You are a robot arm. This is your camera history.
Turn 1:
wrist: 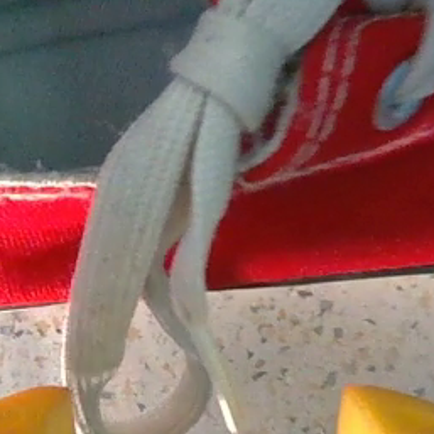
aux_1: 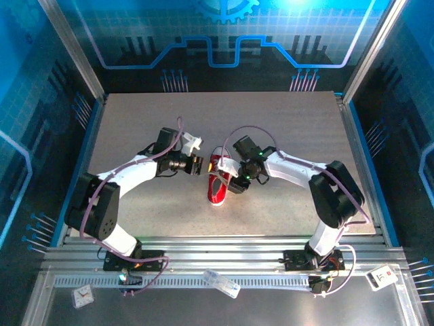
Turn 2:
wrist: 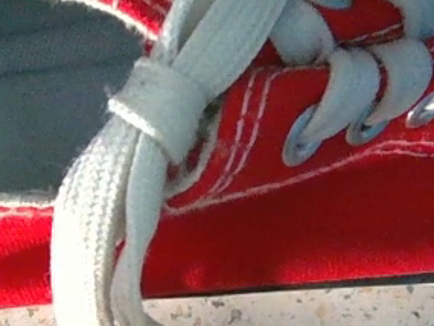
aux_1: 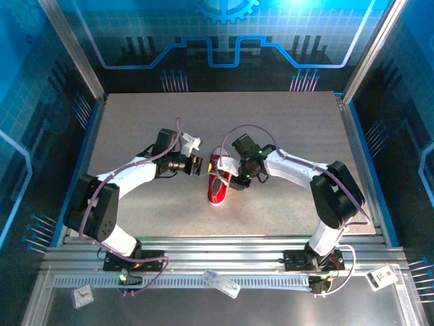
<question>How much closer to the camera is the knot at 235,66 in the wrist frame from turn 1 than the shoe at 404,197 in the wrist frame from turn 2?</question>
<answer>4.2 centimetres</answer>
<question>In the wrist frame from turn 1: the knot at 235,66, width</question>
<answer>1.0 centimetres</answer>
